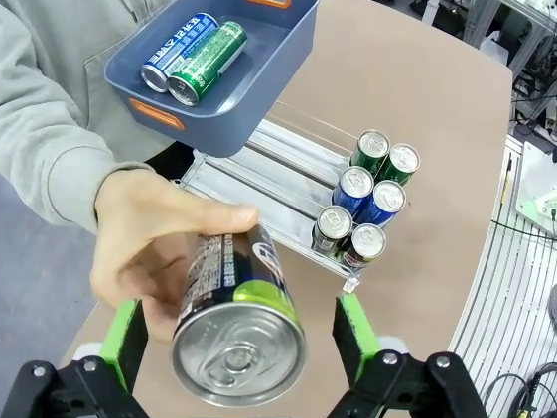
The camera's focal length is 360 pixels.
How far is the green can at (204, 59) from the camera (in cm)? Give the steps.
True span ≈ 4.7 cm
Endpoints: (195, 50), (221, 74)
Span in pixels = √((221 − 195)² + (74 − 50)²) = 35 px
Depth = focal length × true span ÷ span in pixels = 360 × 4.7 ÷ 35 = 48.3 cm
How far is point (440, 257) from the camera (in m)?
0.593
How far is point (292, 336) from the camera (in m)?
0.154
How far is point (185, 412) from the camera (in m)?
0.517
